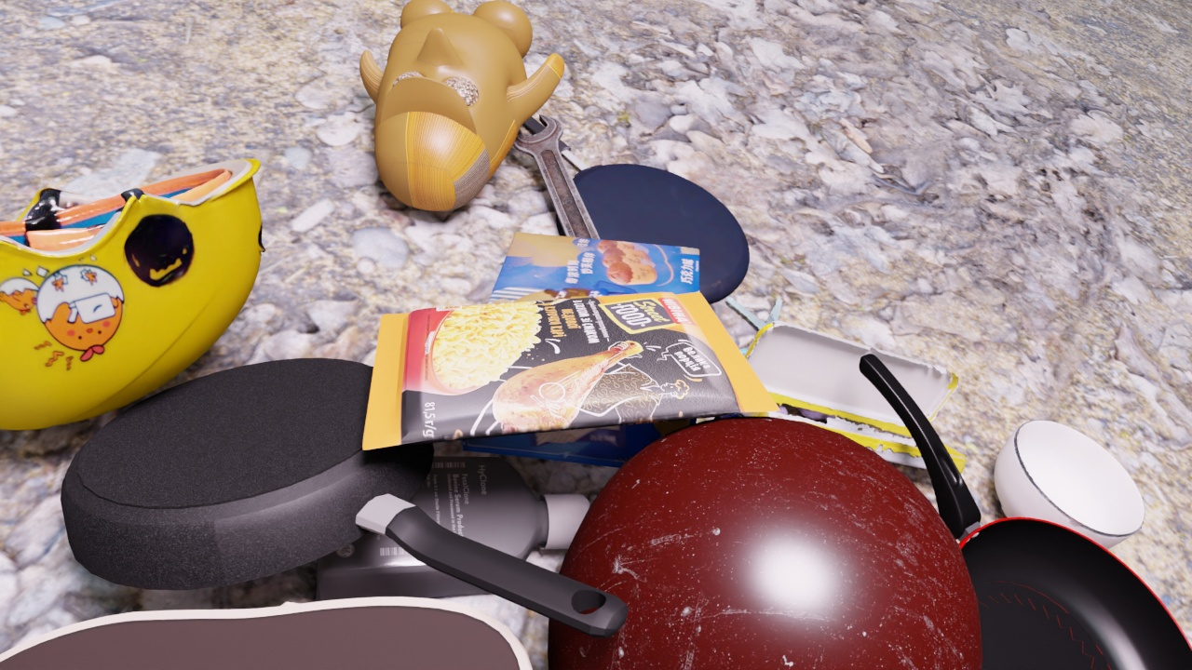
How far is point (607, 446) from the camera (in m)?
0.60
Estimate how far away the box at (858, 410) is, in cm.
67.6
